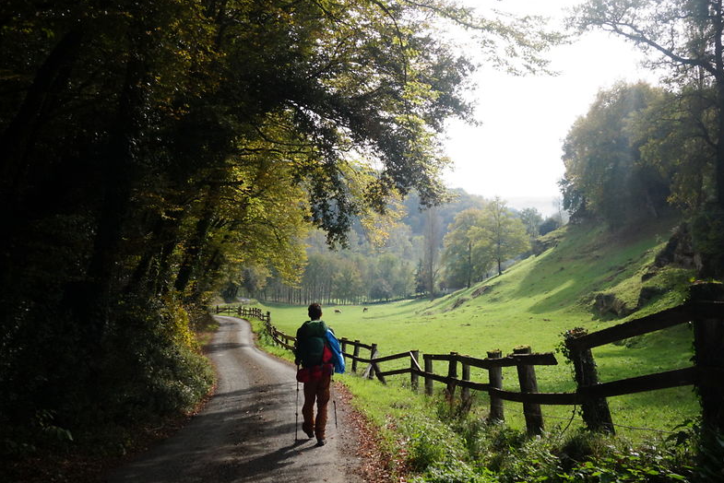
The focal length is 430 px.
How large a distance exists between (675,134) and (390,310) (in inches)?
2318

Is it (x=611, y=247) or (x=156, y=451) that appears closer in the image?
(x=156, y=451)

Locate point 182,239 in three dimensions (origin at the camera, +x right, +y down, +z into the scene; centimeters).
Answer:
(-706, -7, 1773)

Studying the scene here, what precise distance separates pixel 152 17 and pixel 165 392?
820cm

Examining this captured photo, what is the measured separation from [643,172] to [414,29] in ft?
137

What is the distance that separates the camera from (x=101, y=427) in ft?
27.8

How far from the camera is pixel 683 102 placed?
2086 centimetres

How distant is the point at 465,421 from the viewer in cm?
760

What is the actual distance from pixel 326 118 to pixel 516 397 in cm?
819

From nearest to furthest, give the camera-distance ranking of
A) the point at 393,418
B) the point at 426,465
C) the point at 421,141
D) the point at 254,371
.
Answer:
1. the point at 426,465
2. the point at 393,418
3. the point at 421,141
4. the point at 254,371

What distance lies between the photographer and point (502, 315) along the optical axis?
3600 cm

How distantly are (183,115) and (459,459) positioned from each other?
925 cm

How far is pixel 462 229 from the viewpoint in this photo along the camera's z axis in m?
67.7

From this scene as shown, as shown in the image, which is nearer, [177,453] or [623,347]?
[177,453]

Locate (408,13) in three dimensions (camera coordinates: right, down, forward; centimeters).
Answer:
(108, -520, 986)

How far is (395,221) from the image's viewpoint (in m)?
18.6

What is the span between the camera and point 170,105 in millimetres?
9788

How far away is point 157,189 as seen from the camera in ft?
34.5

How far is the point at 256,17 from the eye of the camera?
1033cm

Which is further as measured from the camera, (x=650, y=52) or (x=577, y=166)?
(x=577, y=166)

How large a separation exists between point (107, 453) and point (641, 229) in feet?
162

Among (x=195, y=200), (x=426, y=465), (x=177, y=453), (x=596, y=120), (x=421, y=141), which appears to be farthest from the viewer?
(x=596, y=120)

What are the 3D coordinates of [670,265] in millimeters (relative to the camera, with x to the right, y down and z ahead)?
(17738, 1345, 23052)
